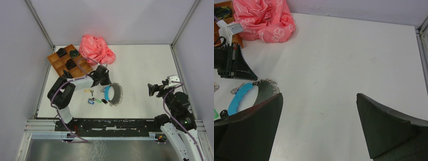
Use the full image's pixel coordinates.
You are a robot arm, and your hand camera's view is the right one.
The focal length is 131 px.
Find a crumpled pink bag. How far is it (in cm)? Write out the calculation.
Location: (263, 18)
Opposite edges: (235, 21), (293, 21)
Size in the image = 293 - 235 = 58 px
Real size: about 26.4 cm
Distance = focal length * real size / size in the image = 131 * 26.4 / 58 = 59.6 cm
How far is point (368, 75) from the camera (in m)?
0.460
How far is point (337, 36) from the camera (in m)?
0.576
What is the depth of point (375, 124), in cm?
9.8
